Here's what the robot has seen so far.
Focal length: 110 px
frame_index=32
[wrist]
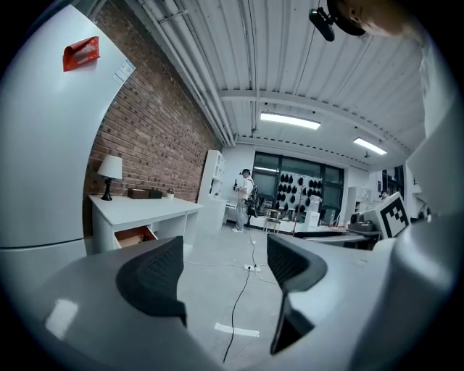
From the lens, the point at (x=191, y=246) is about 1.47 m away.
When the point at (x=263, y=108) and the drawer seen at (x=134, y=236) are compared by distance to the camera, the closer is the drawer seen at (x=134, y=236).
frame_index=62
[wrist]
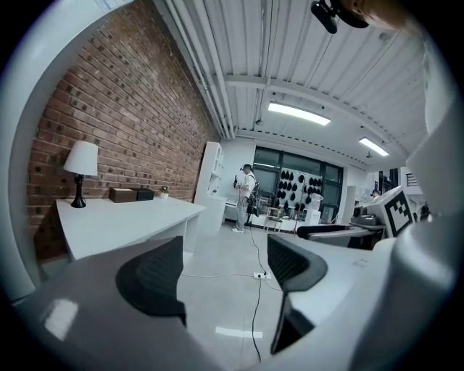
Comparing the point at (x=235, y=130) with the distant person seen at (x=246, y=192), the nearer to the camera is the distant person seen at (x=246, y=192).
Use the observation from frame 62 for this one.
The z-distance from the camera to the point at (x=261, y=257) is 1.54 m.
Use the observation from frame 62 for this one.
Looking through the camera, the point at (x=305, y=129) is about 2.48 m away.
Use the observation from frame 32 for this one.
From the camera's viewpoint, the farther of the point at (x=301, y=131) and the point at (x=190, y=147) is the point at (x=301, y=131).
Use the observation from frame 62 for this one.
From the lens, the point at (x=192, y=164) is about 1.97 m away.
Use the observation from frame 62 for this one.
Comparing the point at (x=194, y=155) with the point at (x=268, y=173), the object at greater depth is the point at (x=268, y=173).
